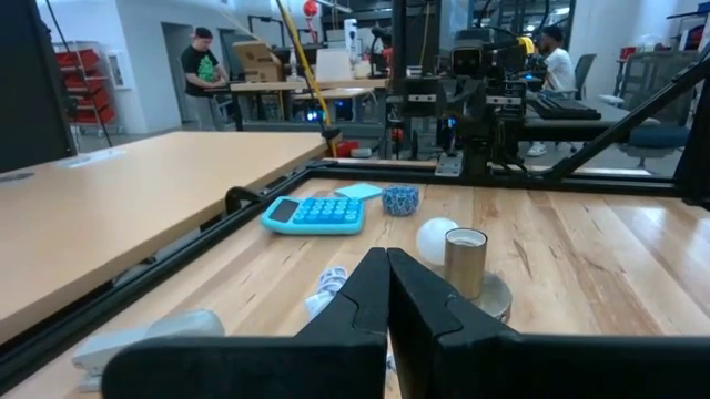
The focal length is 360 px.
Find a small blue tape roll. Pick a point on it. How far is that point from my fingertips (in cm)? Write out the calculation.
Where the fingertips would meet: at (390, 265), depth ≈ 11.0 cm
Small blue tape roll: at (401, 195), depth ≈ 57.7 cm
Forward = object depth - fingertip depth = 57.7 - 11.0 = 46.7 cm
Right of the fingertips ≈ 5.9 cm
Down from the fingertips ≈ -3.1 cm
Distance = sqrt(forward^2 + right^2 + down^2) = sqrt(46.7^2 + 5.9^2 + (-3.1)^2) = 47.2 cm
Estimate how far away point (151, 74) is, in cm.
496.8
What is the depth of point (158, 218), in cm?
59.7
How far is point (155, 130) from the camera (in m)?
5.080
